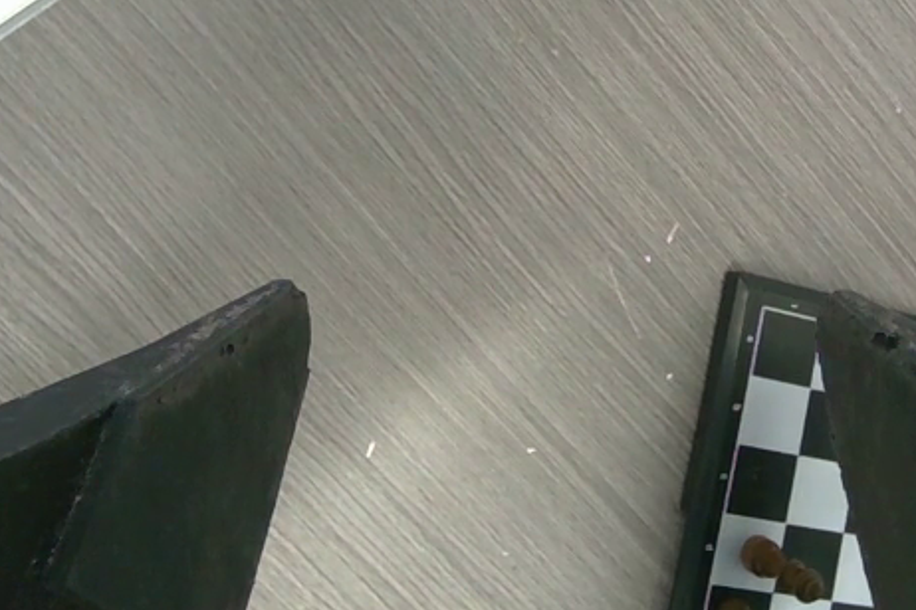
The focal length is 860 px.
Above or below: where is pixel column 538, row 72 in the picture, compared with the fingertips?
above

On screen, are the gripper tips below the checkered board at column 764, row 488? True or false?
false

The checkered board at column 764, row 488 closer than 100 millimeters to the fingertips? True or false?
false

